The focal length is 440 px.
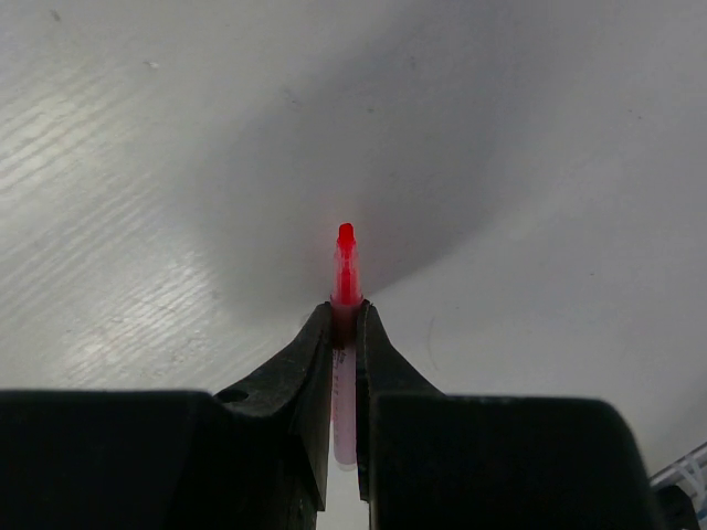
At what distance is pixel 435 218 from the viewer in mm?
156

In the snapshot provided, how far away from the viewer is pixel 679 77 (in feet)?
0.513

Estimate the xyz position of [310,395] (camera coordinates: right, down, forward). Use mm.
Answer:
(-9, 23, 76)

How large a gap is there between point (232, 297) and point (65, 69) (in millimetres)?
80

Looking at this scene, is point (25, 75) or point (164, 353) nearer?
point (25, 75)

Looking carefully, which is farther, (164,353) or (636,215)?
(636,215)

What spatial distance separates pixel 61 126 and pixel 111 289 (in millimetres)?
50

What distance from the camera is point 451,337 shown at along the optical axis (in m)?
0.181

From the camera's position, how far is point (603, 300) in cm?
19.4

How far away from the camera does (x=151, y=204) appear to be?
0.428ft

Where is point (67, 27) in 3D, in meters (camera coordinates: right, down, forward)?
(-0.074, -0.059, 0.108)

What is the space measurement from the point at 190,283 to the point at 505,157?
0.116 m

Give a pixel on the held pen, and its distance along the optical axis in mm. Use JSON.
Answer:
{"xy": [346, 265], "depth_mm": 141}

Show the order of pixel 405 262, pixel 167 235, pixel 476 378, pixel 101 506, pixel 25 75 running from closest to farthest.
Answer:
pixel 101 506 → pixel 25 75 → pixel 167 235 → pixel 405 262 → pixel 476 378

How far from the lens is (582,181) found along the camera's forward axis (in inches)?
6.48

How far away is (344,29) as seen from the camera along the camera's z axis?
0.123m

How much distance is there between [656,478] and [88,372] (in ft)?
1.036

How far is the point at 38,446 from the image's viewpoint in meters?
0.032
